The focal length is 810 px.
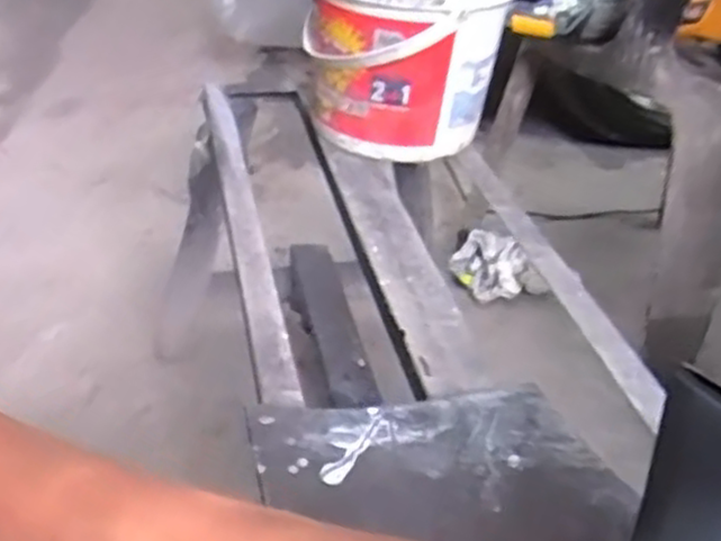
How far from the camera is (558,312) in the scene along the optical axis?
117.0 centimetres

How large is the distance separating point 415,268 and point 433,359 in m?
0.102

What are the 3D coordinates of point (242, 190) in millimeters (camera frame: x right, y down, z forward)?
(-107, -72, 724)

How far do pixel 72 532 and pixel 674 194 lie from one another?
0.859 metres

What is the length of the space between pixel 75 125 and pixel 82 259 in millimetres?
661

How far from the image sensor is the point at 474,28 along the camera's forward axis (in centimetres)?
71.9

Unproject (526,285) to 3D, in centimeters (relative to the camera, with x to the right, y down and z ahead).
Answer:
(23.9, 2.0, 120.0)

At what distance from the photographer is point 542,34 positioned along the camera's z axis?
39.92 inches

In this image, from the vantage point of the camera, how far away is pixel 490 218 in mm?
1330

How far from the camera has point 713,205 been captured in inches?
37.85

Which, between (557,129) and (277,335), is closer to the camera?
(277,335)

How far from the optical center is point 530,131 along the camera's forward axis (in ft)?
5.905

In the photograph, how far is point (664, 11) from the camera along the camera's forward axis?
34.33 inches

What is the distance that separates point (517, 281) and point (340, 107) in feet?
1.672

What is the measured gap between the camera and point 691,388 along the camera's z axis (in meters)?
0.334

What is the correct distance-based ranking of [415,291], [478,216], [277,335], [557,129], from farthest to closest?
[557,129] → [478,216] → [415,291] → [277,335]

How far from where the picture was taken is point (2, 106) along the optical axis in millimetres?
2032

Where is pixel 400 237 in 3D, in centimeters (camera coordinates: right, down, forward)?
(3.3, -2.7, 67.9)

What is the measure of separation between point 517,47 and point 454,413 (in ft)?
2.296

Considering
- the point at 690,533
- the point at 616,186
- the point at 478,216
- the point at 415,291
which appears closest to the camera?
the point at 690,533

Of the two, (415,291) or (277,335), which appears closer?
(277,335)

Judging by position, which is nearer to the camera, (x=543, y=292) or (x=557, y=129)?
(x=543, y=292)

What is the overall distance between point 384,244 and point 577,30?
498 mm
